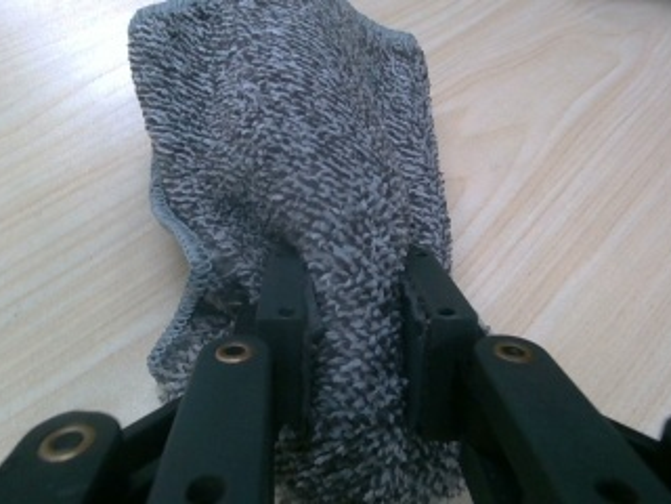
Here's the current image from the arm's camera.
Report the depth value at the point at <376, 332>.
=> 8.5cm
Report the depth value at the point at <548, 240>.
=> 15.9cm
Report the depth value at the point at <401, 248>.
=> 9.4cm
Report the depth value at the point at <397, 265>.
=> 9.2cm
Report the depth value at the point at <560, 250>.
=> 15.7cm
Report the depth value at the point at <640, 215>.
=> 16.9cm
